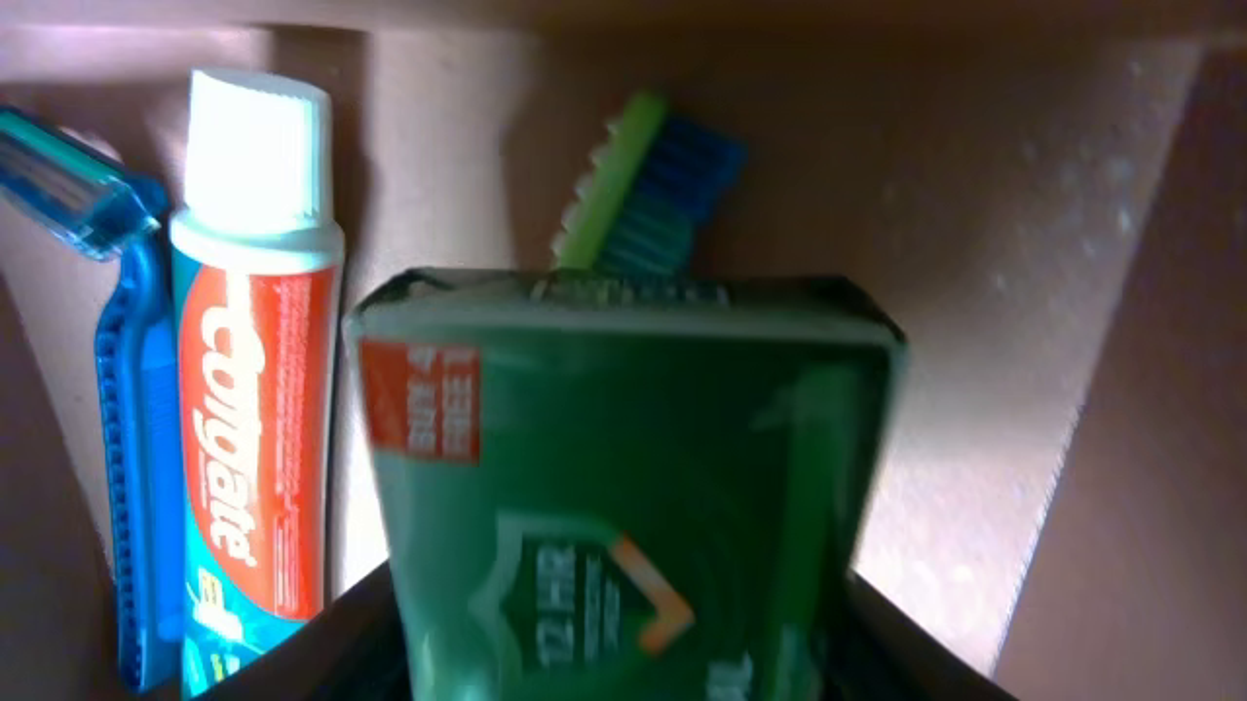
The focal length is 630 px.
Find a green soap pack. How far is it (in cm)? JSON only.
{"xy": [626, 425], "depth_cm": 5.9}
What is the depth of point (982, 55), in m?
0.087
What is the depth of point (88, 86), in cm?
9.6
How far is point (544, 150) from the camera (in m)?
0.096
